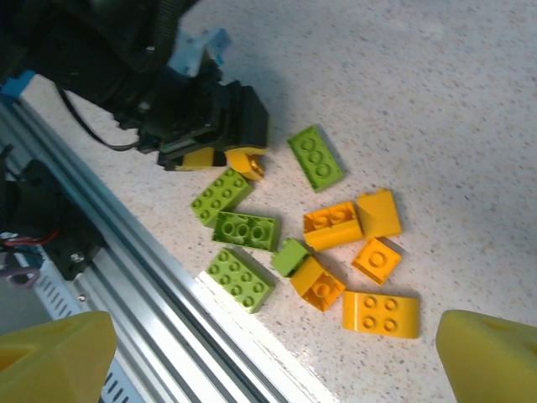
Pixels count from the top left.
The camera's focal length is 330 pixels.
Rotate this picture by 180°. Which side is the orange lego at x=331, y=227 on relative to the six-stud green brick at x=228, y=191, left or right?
left
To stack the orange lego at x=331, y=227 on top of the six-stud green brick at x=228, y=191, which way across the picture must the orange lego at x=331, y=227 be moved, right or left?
left
